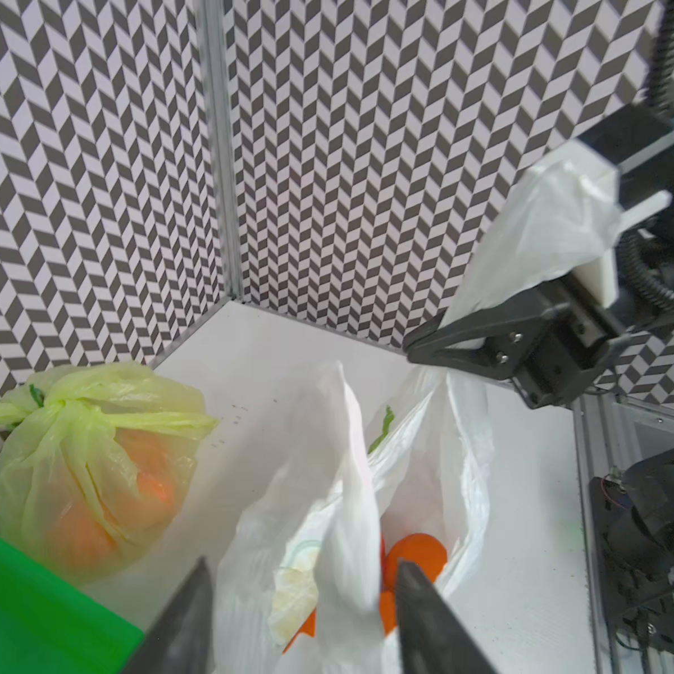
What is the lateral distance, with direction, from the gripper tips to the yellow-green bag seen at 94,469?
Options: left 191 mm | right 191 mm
left 191 mm
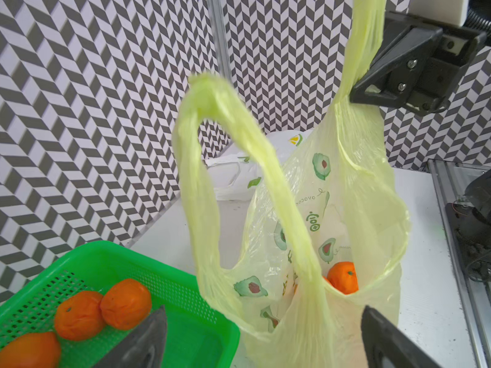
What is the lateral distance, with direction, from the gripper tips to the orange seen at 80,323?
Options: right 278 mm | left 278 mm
left 278 mm
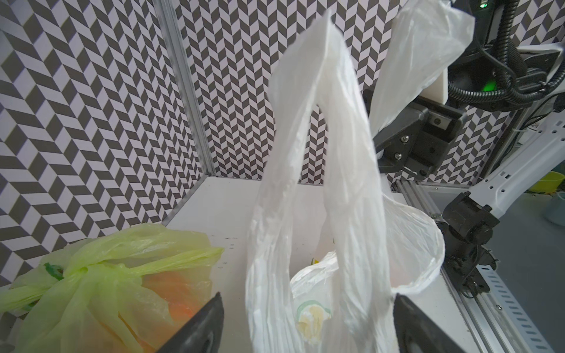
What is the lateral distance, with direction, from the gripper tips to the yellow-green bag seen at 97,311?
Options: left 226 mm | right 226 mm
left 226 mm
